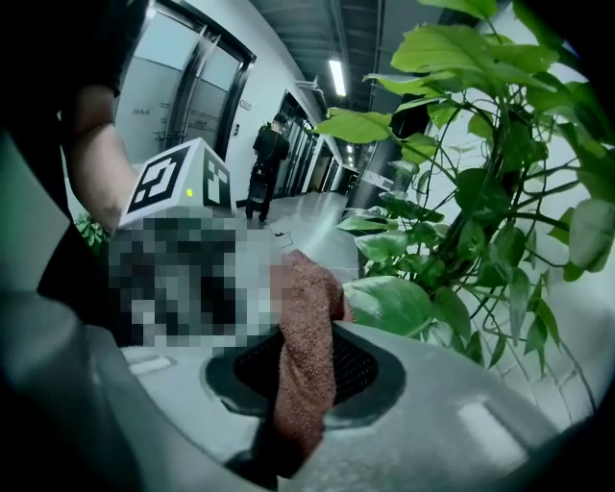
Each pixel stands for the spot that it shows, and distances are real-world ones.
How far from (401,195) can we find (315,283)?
392 millimetres

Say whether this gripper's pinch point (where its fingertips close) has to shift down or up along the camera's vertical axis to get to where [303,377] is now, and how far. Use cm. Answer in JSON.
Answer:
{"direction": "down", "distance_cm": 2.3}

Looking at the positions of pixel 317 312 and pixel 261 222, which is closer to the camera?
pixel 317 312

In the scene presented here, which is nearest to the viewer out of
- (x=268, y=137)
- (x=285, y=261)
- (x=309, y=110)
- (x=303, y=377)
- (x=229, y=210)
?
(x=303, y=377)

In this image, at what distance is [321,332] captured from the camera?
3.01 inches

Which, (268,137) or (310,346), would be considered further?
(268,137)

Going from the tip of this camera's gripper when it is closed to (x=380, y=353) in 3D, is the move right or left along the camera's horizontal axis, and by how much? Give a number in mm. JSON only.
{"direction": "right", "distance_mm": 39}

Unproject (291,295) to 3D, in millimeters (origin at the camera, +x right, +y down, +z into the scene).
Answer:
(-11, 32, 90)

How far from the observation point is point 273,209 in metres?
3.14

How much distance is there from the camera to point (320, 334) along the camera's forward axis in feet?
0.25

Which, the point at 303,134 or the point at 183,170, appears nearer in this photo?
the point at 183,170

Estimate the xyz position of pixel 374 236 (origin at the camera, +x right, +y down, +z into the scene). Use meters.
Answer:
(0.113, -0.015, 0.239)

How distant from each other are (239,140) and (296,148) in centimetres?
194.9

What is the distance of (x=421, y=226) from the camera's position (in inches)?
9.22

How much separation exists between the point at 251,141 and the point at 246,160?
1.157 feet

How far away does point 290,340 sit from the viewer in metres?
0.07

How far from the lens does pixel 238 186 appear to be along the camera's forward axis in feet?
7.88

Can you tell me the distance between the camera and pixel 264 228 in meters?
2.27

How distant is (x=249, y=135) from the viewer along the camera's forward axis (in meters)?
2.04

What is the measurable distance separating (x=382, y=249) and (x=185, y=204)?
251mm

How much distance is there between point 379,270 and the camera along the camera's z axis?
12.16 inches

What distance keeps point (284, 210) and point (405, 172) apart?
3127 millimetres

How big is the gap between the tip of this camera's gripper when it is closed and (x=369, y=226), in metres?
0.23

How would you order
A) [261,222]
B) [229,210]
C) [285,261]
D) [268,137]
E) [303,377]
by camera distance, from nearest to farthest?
[303,377], [285,261], [229,210], [268,137], [261,222]

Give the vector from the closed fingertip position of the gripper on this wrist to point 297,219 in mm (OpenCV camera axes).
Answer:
(-230, -600, 2910)

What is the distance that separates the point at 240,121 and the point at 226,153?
562 millimetres

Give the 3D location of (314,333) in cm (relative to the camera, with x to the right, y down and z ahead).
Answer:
(0.3, 5.0, 7.4)
